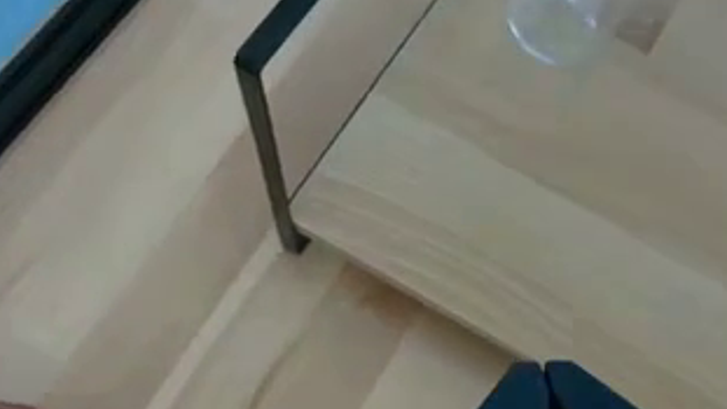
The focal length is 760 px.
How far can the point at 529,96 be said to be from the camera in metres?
0.42

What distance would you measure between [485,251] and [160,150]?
0.20 meters

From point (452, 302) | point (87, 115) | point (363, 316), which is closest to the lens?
point (452, 302)

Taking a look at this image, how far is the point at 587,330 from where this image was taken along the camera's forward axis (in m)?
0.37

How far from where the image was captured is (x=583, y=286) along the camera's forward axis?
378 millimetres

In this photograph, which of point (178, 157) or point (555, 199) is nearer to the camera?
point (555, 199)

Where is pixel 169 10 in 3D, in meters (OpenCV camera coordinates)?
(-0.115, -0.117, 0.487)

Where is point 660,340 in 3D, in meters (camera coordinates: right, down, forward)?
(0.152, 0.069, 0.367)

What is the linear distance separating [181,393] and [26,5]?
4.284 ft

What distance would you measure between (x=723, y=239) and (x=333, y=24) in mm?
268

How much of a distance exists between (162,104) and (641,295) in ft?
0.96

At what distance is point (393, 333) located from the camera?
1.346 ft

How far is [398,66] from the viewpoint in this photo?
1.398 ft

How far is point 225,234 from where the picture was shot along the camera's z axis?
43.1cm

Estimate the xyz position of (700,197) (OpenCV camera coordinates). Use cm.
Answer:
(18.6, -0.4, 39.9)

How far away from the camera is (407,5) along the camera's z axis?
0.49 meters

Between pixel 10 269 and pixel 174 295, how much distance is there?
3.34 inches

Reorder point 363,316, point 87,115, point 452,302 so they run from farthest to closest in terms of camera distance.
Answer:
point 87,115
point 363,316
point 452,302

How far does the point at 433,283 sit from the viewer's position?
0.38m

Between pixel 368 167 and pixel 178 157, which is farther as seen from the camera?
pixel 178 157

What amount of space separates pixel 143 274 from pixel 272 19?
0.657 ft

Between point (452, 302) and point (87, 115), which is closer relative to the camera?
point (452, 302)

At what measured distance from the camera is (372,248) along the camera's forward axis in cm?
38.4
